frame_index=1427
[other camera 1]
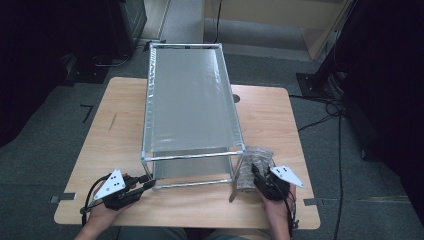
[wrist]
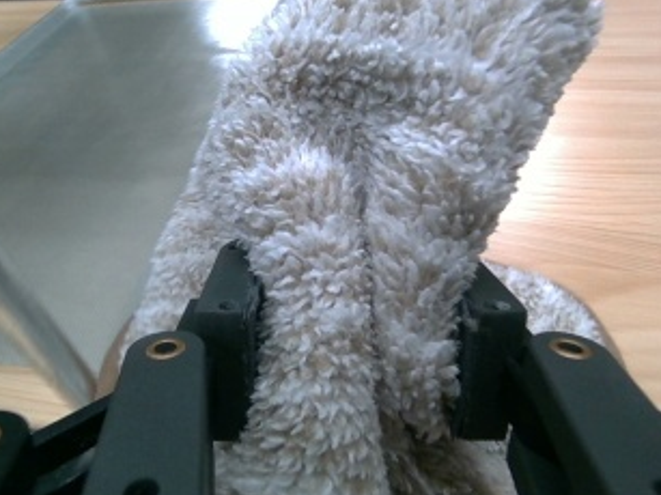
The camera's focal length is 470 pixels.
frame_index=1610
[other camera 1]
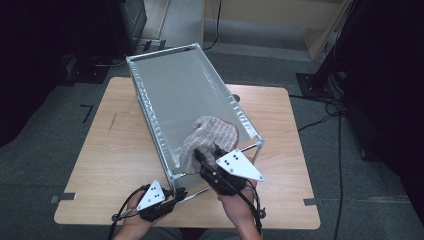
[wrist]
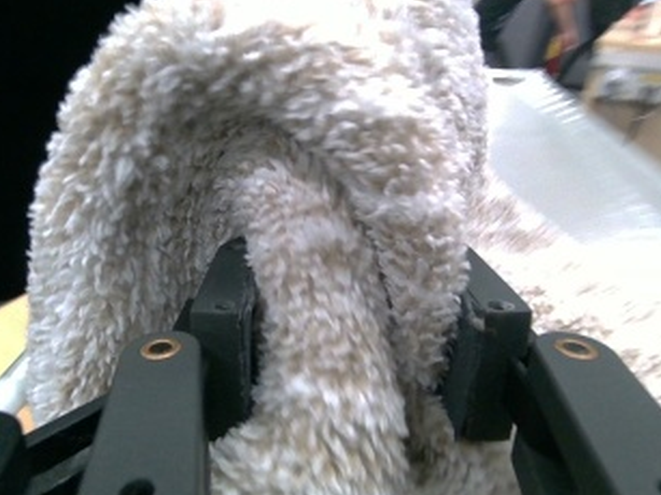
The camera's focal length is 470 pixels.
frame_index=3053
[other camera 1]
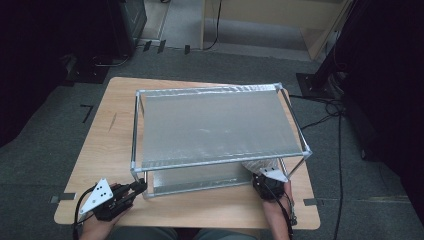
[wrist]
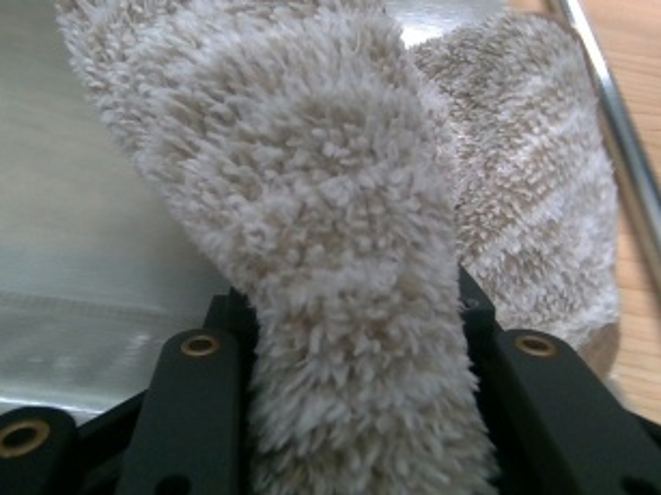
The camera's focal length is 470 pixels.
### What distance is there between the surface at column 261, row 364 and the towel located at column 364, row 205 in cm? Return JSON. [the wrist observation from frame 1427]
{"value_cm": 3.3}

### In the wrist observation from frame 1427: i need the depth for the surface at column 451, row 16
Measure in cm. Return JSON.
{"value_cm": 8.0}

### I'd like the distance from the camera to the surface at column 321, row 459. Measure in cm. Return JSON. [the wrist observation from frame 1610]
{"value_cm": 6.9}

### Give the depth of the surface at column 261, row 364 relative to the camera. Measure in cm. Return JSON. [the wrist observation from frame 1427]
{"value_cm": 7.8}

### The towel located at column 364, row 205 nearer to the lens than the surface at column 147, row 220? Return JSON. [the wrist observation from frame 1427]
{"value": true}

